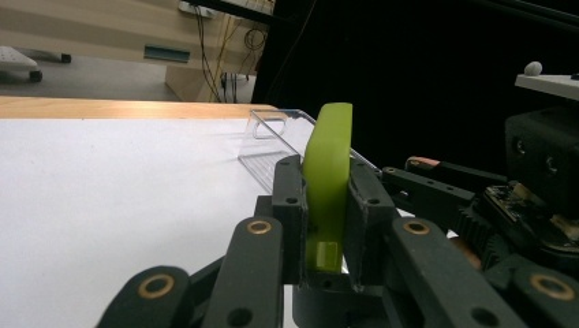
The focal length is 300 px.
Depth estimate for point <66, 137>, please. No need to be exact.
32 centimetres

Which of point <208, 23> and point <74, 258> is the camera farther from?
point <208, 23>

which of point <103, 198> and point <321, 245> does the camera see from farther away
point <103, 198>

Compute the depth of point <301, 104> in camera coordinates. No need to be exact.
153 centimetres

